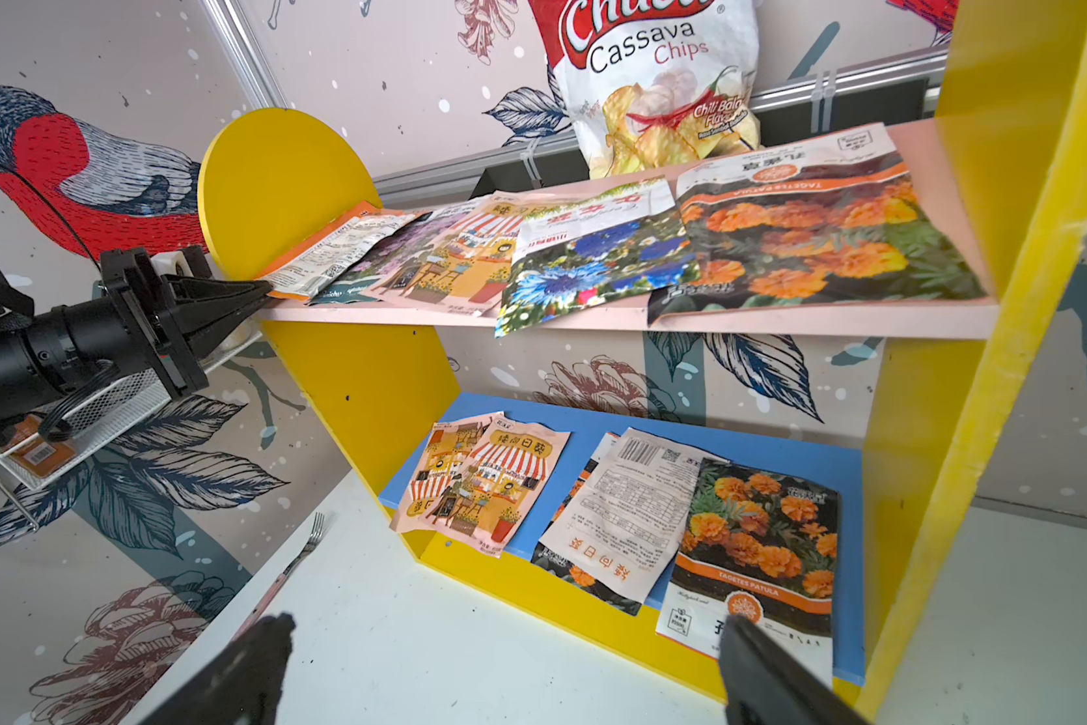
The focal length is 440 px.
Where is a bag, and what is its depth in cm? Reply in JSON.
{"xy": [654, 63], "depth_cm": 35.1}
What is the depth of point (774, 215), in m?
0.223
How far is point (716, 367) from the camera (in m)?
0.619
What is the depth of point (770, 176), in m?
0.254
